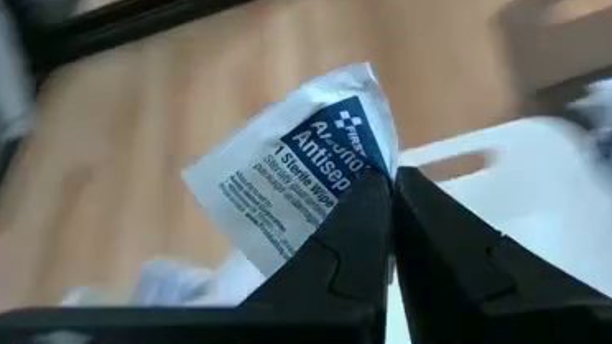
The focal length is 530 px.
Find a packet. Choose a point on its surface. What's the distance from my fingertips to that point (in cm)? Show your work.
Where the fingertips would meet: pixel (402, 197), depth: about 10.9 cm
Packet: pixel (273, 176), depth: about 11.9 cm
Forward = object depth - fingertip depth = 11.9 - 10.9 = 1.0 cm
Right of the fingertips: about -2.8 cm
Down from the fingertips: about -0.3 cm
Straight-line distance = sqrt(forward^2 + right^2 + down^2) = sqrt(1.0^2 + (-2.8)^2 + (-0.3)^2) = 3.0 cm
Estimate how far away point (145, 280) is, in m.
0.38
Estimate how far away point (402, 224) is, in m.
0.09
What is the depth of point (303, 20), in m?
0.56
